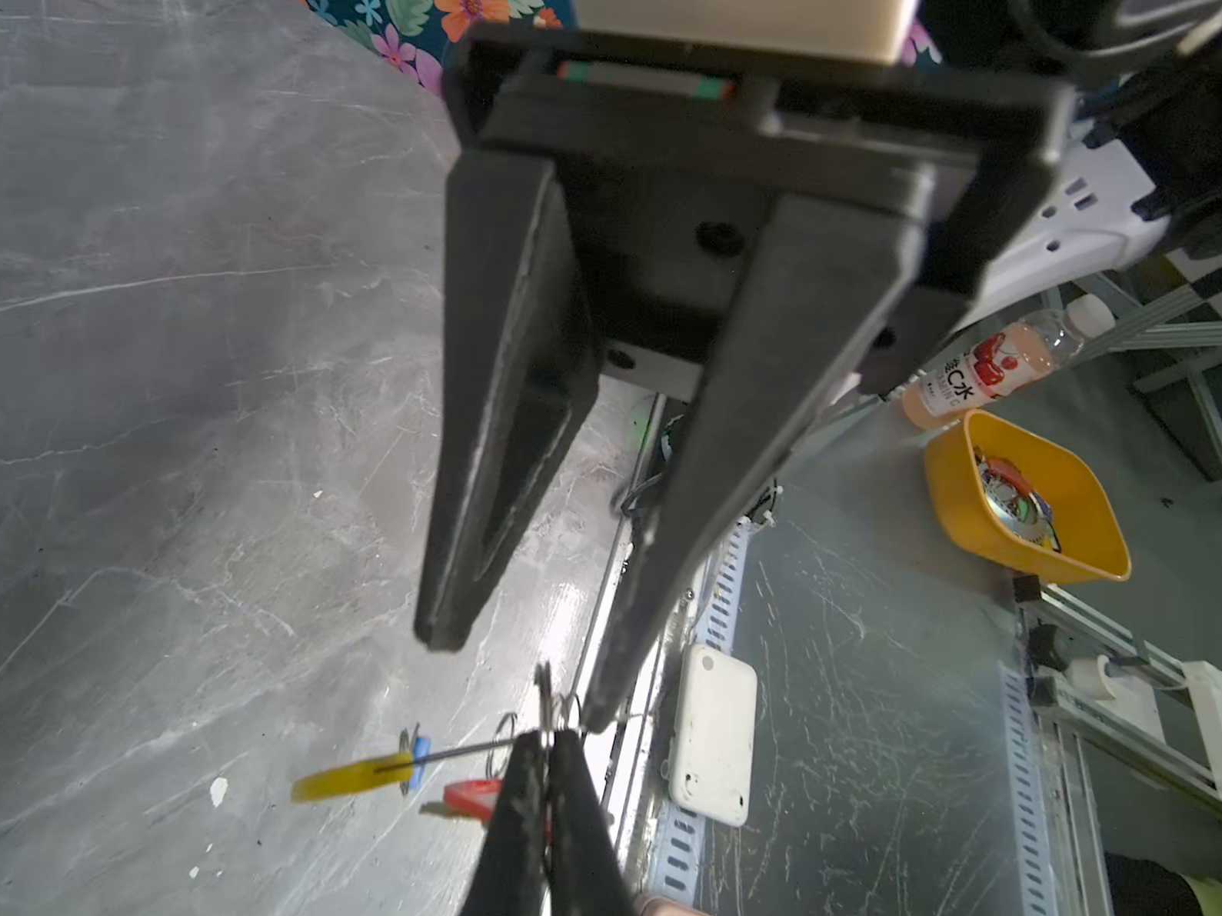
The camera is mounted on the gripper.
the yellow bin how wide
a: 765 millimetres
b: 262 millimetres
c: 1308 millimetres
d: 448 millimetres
b
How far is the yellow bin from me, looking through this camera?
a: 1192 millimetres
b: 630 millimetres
b
